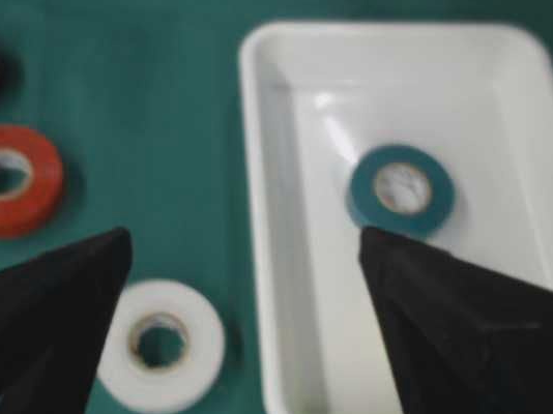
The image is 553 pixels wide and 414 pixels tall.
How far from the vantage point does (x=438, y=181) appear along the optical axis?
0.458m

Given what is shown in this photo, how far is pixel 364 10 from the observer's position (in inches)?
21.48

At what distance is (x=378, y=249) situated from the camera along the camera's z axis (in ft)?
0.458

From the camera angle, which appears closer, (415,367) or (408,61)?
(415,367)

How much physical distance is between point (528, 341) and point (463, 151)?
0.427 meters

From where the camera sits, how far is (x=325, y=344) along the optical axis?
41.7 centimetres

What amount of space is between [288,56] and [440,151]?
0.427ft

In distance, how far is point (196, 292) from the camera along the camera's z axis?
403 mm

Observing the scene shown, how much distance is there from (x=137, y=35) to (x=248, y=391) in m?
0.278

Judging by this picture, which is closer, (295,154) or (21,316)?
(21,316)

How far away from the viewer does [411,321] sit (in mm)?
126

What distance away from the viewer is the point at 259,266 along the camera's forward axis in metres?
0.394

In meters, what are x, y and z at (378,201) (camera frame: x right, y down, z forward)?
(0.067, -0.004, 0.446)

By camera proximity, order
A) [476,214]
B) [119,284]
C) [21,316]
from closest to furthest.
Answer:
[21,316] → [119,284] → [476,214]

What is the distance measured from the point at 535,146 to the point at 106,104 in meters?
0.307

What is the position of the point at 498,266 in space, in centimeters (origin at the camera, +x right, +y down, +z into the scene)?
(14.9, 4.0, 45.6)

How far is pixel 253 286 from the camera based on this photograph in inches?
16.85

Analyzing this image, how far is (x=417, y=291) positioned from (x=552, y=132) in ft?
1.312

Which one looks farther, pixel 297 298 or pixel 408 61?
pixel 408 61

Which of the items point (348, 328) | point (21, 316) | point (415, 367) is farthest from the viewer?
point (348, 328)

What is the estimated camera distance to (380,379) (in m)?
0.410

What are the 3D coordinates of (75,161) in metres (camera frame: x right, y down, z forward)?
(-0.137, -0.031, 0.455)

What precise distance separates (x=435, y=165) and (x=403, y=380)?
35.2 centimetres
